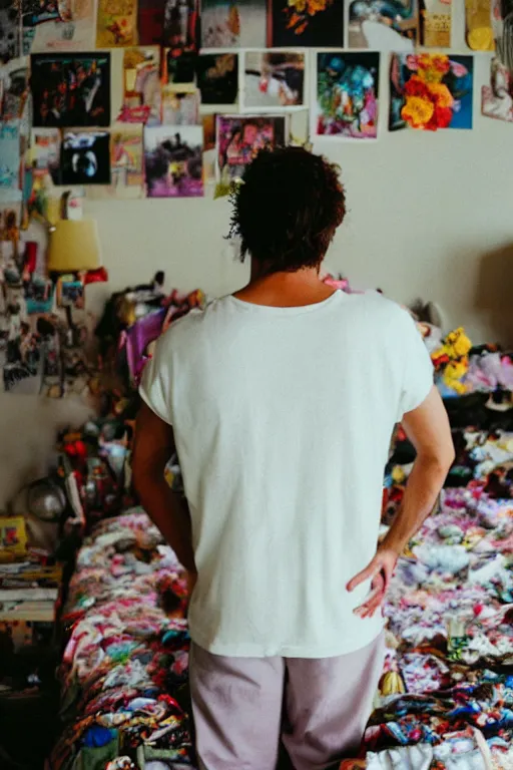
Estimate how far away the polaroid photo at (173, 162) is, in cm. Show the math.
Edge pixels: (173, 125), (173, 197)
Real span ≈ 27.4 cm
Apparent span = 197 - 125 = 72 px
Focal length ≈ 800 px
Distance = focal length × real span / apparent span = 800 × 27.4 / 72 = 304.4 cm
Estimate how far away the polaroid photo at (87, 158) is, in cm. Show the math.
Edge pixels: (84, 131), (84, 185)
Real span ≈ 20.7 cm
Apparent span = 185 - 131 = 54 px
Distance = focal length × real span / apparent span = 800 × 20.7 / 54 = 306.7 cm
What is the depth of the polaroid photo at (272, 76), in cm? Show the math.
Edge pixels: (242, 79), (304, 79)
Real span ≈ 23.6 cm
Apparent span = 304 - 242 = 62 px
Distance = focal length × real span / apparent span = 800 × 23.6 / 62 = 304.5 cm
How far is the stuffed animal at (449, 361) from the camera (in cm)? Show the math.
Edge pixels: (453, 330), (446, 396)
Real span ≈ 23.9 cm
Apparent span = √((453 - 446)² + (396 - 330)²) = 66 px
Distance = focal length × real span / apparent span = 800 × 23.9 / 66 = 289.7 cm
